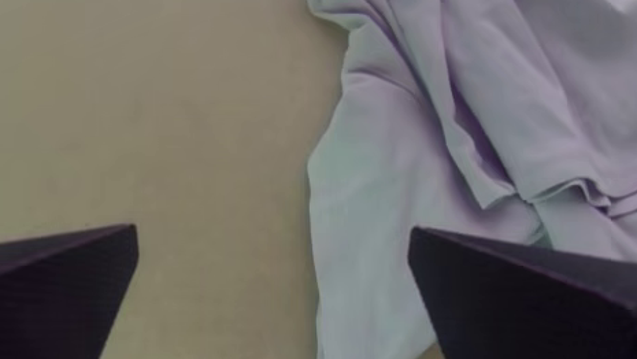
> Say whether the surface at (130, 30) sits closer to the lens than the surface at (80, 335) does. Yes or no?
no
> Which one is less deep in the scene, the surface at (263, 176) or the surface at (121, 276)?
the surface at (121, 276)
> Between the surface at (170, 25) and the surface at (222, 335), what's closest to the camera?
the surface at (222, 335)
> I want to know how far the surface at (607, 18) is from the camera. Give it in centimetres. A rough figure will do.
29cm
